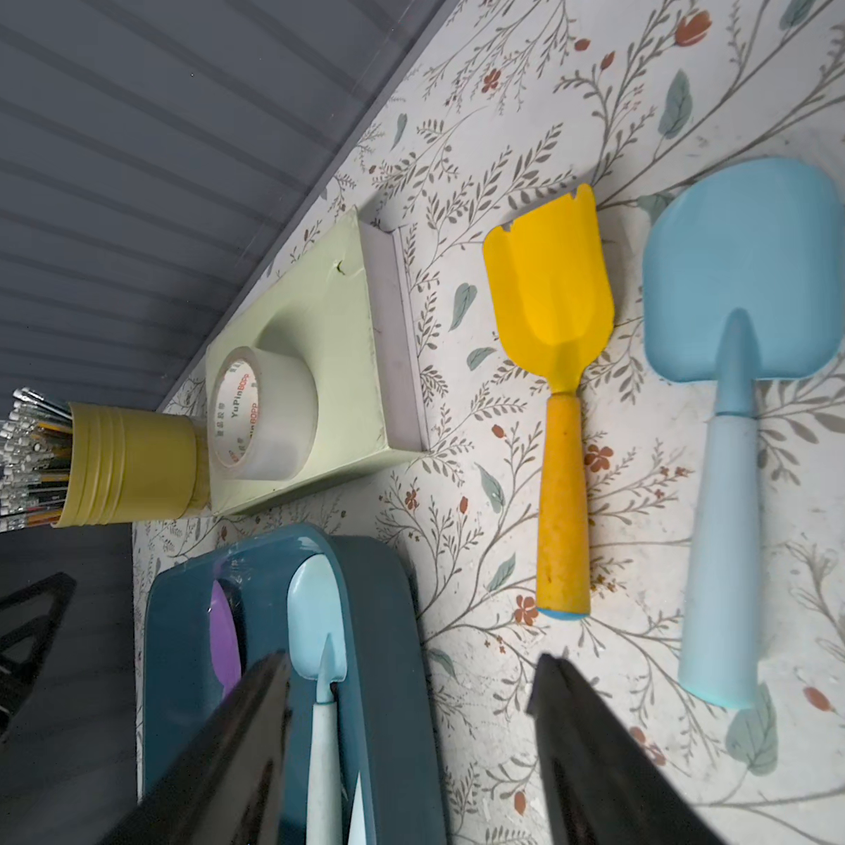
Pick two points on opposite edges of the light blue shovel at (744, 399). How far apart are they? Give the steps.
True size ≈ 20.0 cm
Edges: (744, 163), (744, 708)
Size in the image = 708 − 163 = 545 px
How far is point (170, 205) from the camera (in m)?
0.50
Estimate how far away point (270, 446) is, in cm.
34.1
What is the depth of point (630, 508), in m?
0.23
